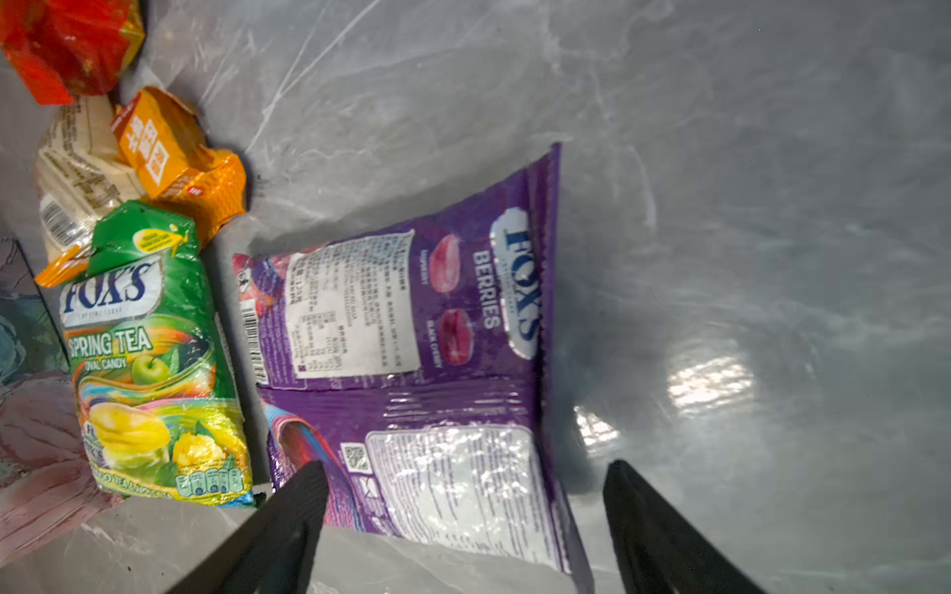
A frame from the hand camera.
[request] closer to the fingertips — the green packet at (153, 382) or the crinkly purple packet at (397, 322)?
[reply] The crinkly purple packet
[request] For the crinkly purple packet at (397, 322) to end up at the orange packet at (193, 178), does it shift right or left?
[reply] Left
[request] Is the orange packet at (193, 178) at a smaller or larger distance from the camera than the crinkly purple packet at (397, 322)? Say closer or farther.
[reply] Farther
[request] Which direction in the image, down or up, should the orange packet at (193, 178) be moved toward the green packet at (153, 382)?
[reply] Down
